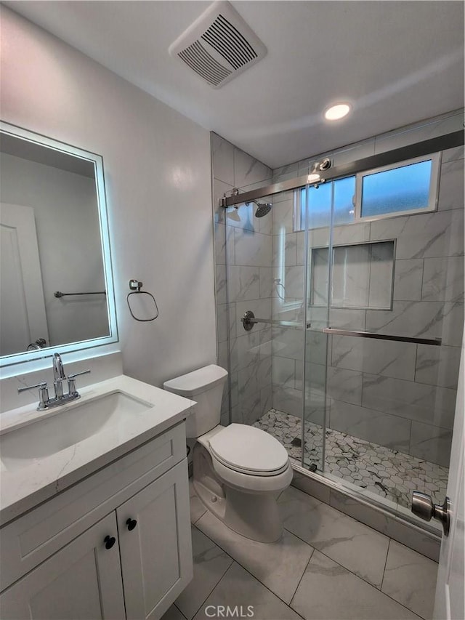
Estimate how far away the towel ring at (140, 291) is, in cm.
140.9
